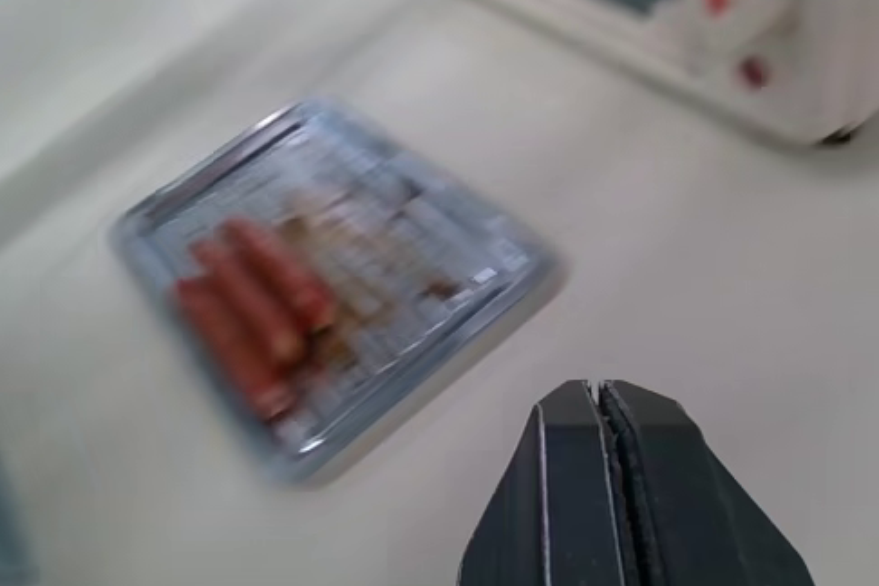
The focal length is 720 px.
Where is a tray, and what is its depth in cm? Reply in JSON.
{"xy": [424, 264], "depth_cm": 31.2}
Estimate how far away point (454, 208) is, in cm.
32.8
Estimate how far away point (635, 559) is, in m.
0.065
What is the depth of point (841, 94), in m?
0.254
